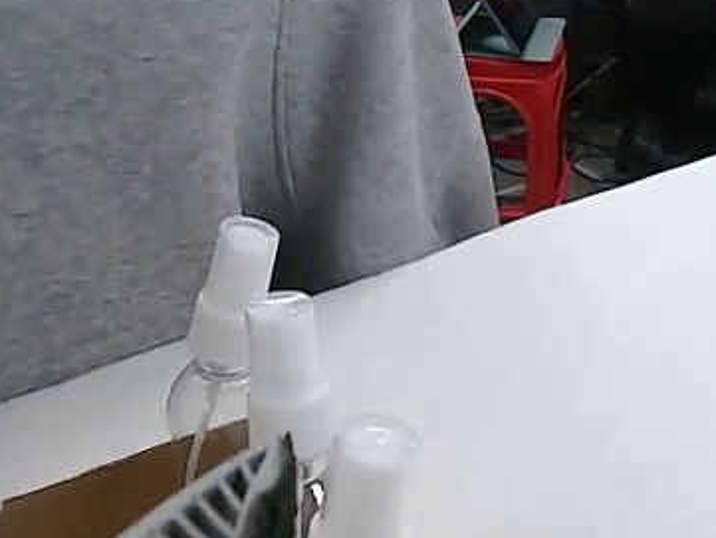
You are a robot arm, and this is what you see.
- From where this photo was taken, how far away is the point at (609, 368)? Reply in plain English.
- In camera coordinates, the point at (609, 368) has a depth of 42.1 cm.
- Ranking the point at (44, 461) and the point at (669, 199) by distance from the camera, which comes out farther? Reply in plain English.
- Of the point at (44, 461) and the point at (669, 199), the more remote from the camera is the point at (669, 199).
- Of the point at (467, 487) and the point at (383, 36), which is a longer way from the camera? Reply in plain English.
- Comparing how far the point at (467, 487) and the point at (383, 36) are from the camera, the farther is the point at (383, 36).
